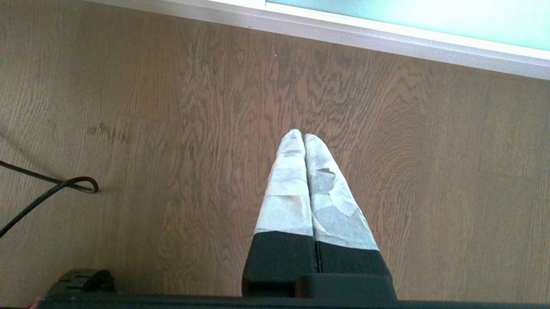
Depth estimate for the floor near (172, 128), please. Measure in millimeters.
565 mm.
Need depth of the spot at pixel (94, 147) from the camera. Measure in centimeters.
55.9 cm.
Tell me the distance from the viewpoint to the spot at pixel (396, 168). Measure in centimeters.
58.8 cm.
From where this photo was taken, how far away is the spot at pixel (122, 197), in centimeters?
56.3 cm.
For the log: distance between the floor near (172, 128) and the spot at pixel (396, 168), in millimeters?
480 mm.
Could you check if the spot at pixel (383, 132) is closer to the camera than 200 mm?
No.
